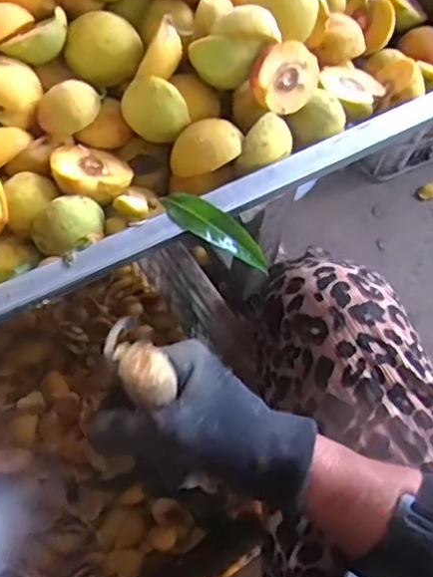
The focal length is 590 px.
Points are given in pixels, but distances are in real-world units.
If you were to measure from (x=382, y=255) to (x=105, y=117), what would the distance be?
0.60 meters

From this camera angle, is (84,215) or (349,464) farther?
(84,215)

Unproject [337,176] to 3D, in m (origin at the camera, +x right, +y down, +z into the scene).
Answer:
(0.200, -0.185, 0.983)

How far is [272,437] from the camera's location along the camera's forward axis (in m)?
0.34

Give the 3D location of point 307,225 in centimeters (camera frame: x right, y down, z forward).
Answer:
(15.0, -10.4, 97.7)

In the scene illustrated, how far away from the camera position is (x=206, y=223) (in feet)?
1.43

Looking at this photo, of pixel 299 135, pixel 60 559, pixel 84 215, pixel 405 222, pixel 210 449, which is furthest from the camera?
pixel 405 222

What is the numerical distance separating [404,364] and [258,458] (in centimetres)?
14.5

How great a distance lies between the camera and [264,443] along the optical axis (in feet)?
1.12

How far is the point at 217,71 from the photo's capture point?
471 mm

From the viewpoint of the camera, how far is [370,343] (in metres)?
0.43

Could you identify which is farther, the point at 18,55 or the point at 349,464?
the point at 18,55

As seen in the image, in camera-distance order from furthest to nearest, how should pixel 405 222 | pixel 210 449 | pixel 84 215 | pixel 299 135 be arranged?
pixel 405 222
pixel 299 135
pixel 84 215
pixel 210 449

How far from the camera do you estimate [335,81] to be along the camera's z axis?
0.52m

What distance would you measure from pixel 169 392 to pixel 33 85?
0.917 ft

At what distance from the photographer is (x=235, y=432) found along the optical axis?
13.43 inches

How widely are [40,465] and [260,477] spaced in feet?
1.24

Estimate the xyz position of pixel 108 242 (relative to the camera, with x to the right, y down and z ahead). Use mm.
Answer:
(-79, -33, 426)

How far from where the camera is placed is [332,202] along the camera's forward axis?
97.5cm

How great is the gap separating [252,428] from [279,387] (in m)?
0.12

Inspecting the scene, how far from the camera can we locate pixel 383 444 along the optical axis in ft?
1.31

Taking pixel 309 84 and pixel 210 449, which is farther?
pixel 309 84

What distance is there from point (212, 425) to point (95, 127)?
0.27 m
